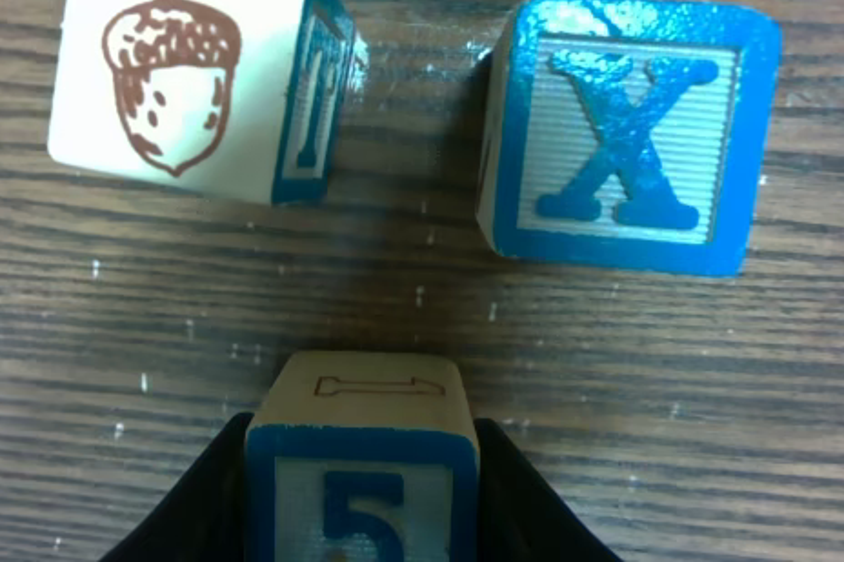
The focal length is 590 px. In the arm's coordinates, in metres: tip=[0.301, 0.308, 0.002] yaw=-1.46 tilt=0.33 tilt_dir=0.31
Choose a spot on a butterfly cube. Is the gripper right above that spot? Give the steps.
Butterfly cube: at (359, 444)
Spot straight below the gripper: (379, 448)
Offset right in the picture ≈ -0.002 m
Offset up in the picture ≈ 0.010 m
Picture right, in the arm's axes = (cos(yaw), sin(yaw)) = (cos(-1.46), sin(-1.46)) = (0.111, -0.994)
Picture up, in the arm's axes = (-sin(yaw), cos(yaw)) = (0.994, 0.111)
Move = offset right · picture right + offset up · picture up = -0.002 · (0.111, -0.994) + 0.010 · (0.994, 0.111) = (0.010, 0.003) m
Target = tip + move = (0.301, 0.308) + (0.010, 0.003) = (0.311, 0.311) m
Length of the move = √(0.010² + 0.003²) = 0.010 m
Lined up (within 0.02 m)? 0.010 < 0.02, so yes
